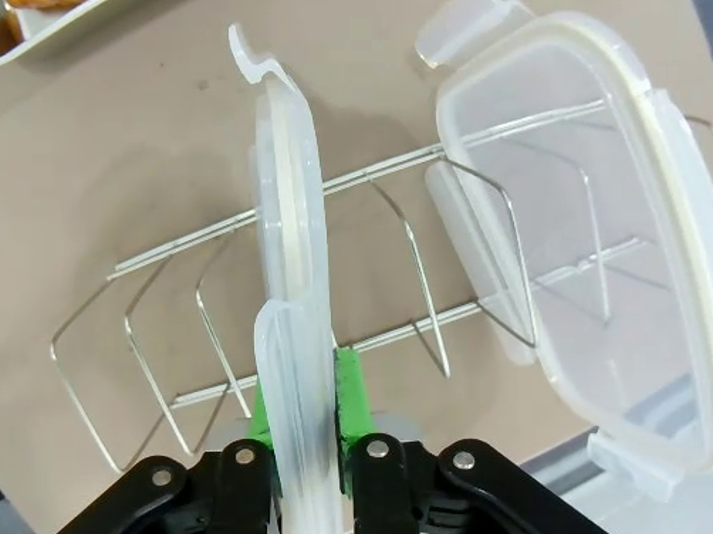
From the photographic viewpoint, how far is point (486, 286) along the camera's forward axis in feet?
0.910

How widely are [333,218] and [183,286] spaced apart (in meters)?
0.091

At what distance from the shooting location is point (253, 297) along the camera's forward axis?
0.277 m

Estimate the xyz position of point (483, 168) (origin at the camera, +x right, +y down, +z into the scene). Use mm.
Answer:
(68, -53, 268)

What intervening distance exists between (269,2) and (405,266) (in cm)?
16.1

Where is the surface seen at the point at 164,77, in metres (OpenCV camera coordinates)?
(-0.104, -0.104, 0.255)

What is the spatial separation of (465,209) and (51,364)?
10.43 inches

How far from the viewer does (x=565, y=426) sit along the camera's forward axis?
0.297 metres

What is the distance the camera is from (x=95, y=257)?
270 millimetres

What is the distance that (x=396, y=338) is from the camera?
11.07 inches

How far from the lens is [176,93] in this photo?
0.842 ft

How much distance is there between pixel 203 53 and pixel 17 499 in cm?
33.4

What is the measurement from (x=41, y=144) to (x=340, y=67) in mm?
178

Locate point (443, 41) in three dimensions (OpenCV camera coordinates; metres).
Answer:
(0.047, -0.119, 0.254)

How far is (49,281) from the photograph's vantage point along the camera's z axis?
27.1 centimetres

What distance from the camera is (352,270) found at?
0.901 ft

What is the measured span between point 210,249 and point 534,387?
7.99 inches

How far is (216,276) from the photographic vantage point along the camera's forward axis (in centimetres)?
27.4
